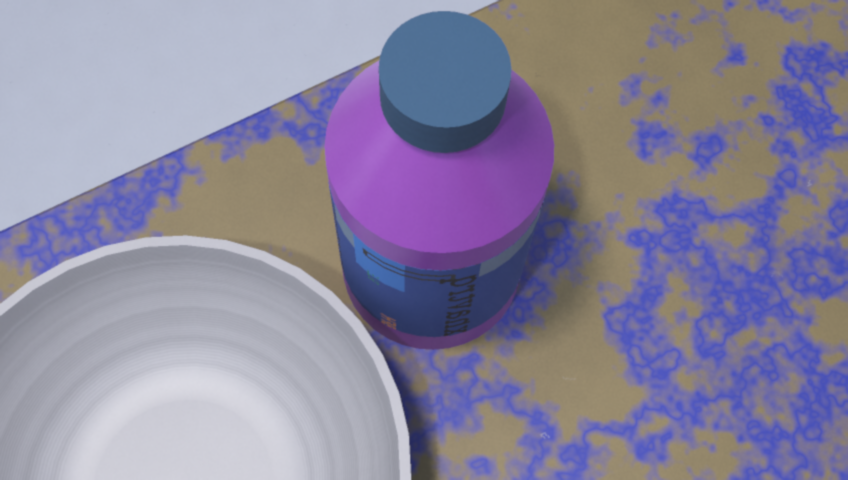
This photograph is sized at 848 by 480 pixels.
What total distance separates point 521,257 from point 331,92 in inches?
4.50

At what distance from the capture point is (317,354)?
338 millimetres

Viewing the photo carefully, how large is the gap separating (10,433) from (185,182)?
10.1cm

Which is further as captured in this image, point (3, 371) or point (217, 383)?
point (217, 383)

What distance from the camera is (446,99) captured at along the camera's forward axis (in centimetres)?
24.6

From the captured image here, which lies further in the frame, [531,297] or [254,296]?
[531,297]

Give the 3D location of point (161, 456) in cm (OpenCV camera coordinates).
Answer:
(-8.1, 6.7, 34.1)

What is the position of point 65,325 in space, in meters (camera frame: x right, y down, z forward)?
(-0.109, 0.026, 0.337)

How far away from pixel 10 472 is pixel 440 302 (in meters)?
0.14

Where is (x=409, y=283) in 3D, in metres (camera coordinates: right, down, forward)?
(-0.004, 0.012, 0.300)

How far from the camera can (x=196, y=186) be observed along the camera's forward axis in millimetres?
379

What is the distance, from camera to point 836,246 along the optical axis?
375 mm

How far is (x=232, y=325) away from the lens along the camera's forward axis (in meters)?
0.35

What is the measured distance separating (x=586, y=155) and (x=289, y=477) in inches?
5.88

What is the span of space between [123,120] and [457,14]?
1.12 m

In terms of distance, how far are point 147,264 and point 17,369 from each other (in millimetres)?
50

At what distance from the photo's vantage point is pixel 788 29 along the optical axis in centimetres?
40.5

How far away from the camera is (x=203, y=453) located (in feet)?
1.12

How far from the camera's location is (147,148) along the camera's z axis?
129.7 centimetres

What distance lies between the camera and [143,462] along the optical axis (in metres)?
0.34
